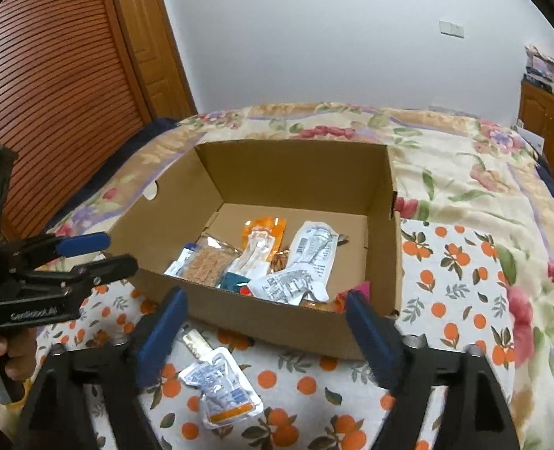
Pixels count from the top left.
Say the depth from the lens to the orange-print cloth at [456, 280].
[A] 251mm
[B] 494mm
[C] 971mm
[A] 251mm
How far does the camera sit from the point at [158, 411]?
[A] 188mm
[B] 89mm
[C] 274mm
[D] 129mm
[A] 188mm
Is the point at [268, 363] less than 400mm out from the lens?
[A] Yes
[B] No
[A] Yes
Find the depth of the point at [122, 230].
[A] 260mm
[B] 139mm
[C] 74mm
[A] 260mm
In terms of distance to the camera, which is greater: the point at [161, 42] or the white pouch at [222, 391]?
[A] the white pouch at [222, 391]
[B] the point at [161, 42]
[B] the point at [161, 42]
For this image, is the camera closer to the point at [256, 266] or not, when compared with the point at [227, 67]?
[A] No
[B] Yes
[B] Yes
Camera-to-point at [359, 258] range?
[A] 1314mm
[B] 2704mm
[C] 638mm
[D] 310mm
[D] 310mm
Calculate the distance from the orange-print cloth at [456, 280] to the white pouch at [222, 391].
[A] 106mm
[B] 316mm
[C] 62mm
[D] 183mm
[B] 316mm
